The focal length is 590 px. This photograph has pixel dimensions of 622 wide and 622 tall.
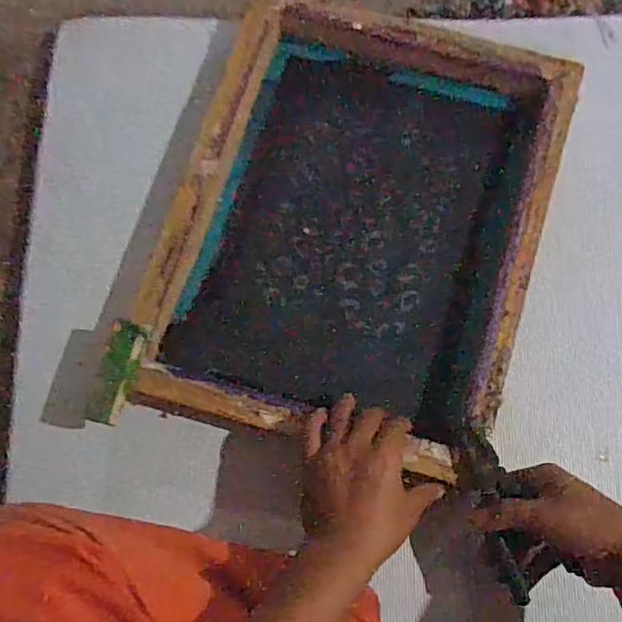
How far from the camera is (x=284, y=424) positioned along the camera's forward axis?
531mm

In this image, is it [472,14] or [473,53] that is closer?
[473,53]

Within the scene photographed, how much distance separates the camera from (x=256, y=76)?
0.641 metres

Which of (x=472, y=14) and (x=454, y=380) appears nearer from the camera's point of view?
(x=454, y=380)

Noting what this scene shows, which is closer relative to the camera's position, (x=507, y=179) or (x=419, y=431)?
(x=419, y=431)

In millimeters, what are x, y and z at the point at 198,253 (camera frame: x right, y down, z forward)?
(-107, -54, 601)

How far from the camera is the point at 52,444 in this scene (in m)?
0.618

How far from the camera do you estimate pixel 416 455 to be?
510mm

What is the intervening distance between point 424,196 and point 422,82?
0.123 metres

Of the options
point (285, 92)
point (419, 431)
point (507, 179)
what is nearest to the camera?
point (419, 431)

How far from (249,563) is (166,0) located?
25.52 inches

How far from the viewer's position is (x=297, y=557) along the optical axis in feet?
1.564

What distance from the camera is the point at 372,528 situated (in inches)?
19.30

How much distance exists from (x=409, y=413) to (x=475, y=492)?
0.092 meters

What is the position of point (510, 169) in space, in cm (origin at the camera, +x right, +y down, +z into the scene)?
(20.1, -14.1, 58.6)

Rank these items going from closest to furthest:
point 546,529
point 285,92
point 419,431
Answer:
point 546,529 → point 419,431 → point 285,92

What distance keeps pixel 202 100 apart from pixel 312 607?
49.5 cm

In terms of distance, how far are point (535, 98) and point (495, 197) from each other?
0.369 feet

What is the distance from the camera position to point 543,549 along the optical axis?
1.499 ft

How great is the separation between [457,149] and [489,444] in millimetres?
301

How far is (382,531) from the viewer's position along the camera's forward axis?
492 mm

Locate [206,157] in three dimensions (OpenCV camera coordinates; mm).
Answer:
(-101, -150, 619)

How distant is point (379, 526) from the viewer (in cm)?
49.2
